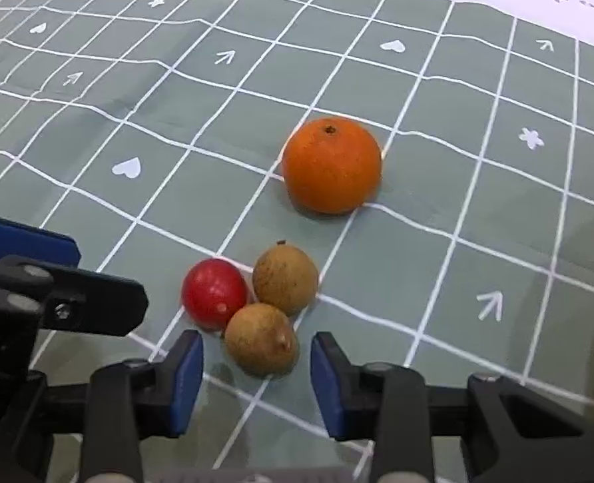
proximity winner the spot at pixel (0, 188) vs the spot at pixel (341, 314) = the spot at pixel (341, 314)
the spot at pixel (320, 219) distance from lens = 0.23 metres
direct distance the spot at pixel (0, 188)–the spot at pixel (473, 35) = 0.31 metres
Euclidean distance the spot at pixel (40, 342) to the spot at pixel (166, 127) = 0.14 metres
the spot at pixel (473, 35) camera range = 0.29 metres
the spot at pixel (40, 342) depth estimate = 0.20 metres
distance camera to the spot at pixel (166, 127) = 0.27 metres
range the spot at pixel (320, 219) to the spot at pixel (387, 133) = 0.06 metres
